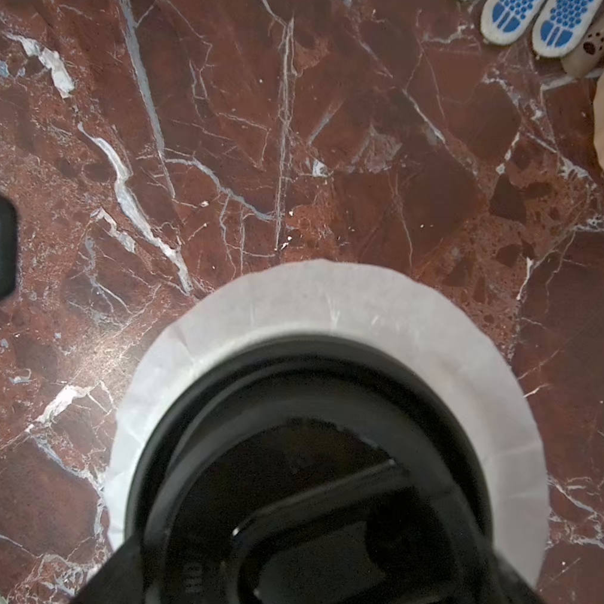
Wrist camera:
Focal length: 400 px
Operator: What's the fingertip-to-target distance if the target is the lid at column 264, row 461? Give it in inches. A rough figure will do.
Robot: ~1 inch
